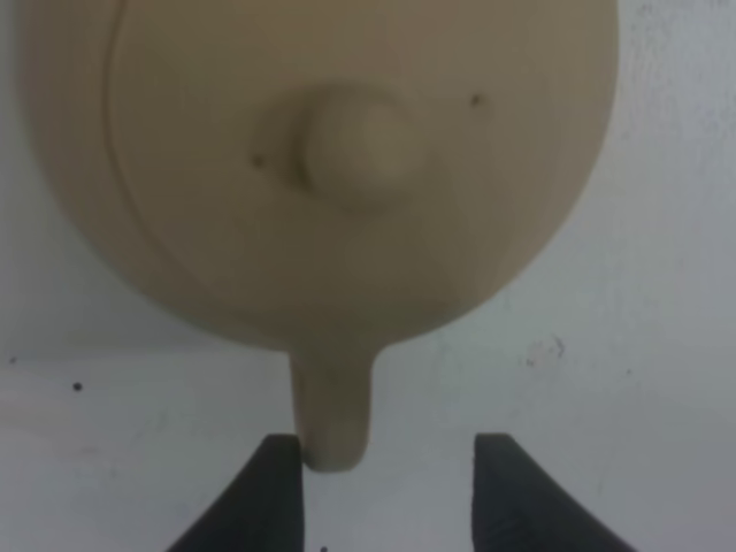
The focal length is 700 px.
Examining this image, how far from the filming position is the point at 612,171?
17.8 centimetres

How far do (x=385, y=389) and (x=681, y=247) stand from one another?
0.09m

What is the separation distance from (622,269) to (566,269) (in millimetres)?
16

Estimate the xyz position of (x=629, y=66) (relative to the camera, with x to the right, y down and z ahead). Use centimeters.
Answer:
(6.1, -4.8, 16.4)

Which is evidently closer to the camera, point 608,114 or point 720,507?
point 608,114

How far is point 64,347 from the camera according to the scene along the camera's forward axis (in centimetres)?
18.8

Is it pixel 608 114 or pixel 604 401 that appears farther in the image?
pixel 604 401

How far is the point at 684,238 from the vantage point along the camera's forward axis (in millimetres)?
190

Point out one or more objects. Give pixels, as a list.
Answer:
- knobbed lid (351, 143)
- loop handle (331, 407)

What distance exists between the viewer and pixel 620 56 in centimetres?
16.3

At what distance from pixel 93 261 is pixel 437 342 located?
0.10 metres

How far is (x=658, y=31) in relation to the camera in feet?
0.53

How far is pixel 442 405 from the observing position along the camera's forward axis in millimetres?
212

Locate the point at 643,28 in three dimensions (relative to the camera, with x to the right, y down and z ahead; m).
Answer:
(0.063, -0.056, 0.160)

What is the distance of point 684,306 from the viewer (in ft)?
0.67

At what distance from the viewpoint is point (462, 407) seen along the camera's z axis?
0.21m

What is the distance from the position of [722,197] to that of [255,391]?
0.449 ft
